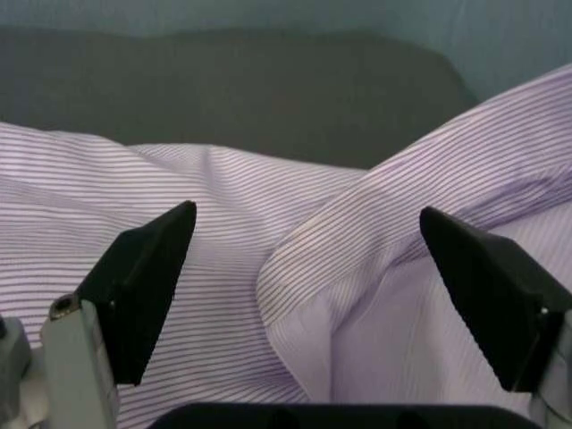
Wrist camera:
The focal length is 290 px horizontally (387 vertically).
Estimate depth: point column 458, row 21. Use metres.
0.45m.
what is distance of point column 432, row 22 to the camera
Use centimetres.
47cm.
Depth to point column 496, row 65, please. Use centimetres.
42cm.
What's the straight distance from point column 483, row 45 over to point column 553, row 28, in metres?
0.08m.
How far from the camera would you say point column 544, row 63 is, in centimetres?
37cm.
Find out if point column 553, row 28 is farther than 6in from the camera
Yes.
